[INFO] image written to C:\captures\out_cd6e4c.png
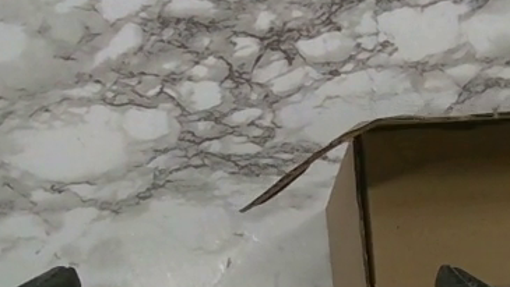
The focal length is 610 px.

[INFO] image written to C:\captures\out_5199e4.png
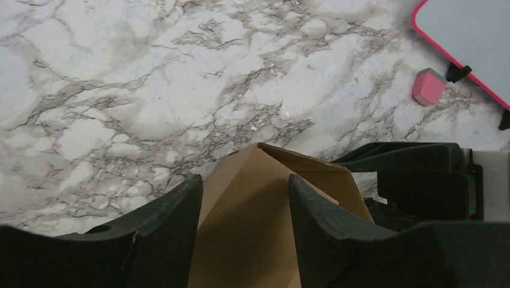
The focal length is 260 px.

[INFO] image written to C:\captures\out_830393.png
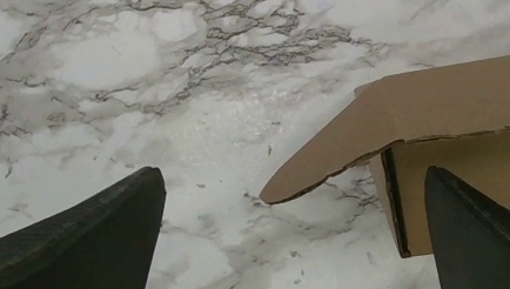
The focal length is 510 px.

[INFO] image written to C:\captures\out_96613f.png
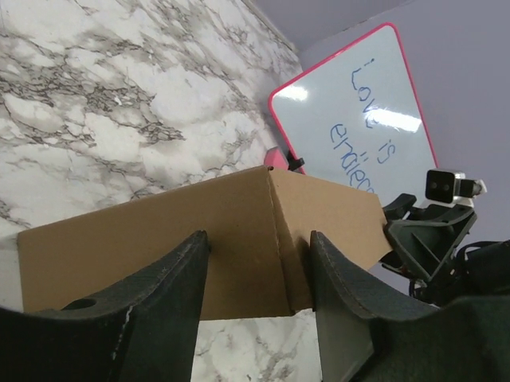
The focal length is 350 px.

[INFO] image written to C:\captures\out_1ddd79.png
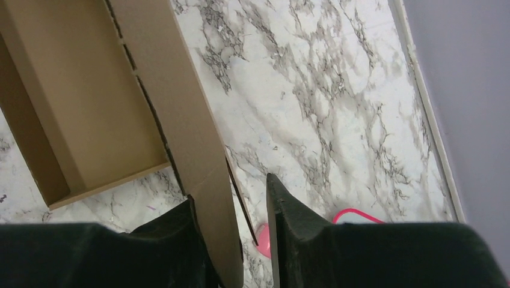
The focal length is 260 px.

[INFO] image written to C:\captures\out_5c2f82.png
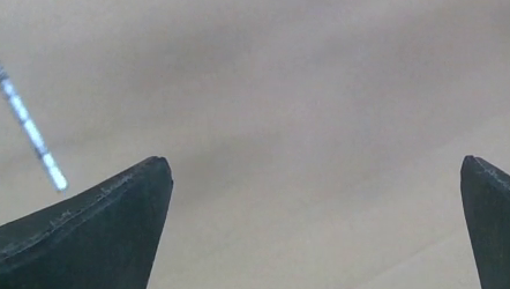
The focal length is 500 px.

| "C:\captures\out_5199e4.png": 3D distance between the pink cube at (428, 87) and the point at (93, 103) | 48.4 cm |
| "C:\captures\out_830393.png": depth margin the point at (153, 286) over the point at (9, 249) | 29.2 cm |
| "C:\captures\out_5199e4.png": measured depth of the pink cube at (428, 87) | 41.8 cm |
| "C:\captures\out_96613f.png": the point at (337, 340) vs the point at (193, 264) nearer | the point at (337, 340) |
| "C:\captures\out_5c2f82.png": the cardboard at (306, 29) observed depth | 23.7 cm |
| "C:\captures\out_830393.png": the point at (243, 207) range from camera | 36.8 cm |
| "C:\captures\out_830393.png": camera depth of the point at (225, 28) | 36.0 cm |
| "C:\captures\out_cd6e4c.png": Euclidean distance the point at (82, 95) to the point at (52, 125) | 3.0 cm |
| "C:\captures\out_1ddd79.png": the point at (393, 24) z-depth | 45.1 cm |
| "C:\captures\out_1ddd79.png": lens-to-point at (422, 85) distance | 46.7 cm |
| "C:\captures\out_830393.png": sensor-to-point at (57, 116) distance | 38.7 cm |
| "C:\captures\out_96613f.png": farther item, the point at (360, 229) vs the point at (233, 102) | the point at (233, 102) |
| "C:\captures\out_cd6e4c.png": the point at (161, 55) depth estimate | 43.7 cm |
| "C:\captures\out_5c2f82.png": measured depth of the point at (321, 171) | 25.9 cm |
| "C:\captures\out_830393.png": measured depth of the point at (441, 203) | 12.5 cm |
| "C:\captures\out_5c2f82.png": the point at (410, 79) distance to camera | 25.6 cm |
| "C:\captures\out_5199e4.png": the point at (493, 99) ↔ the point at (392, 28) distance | 25.1 cm |
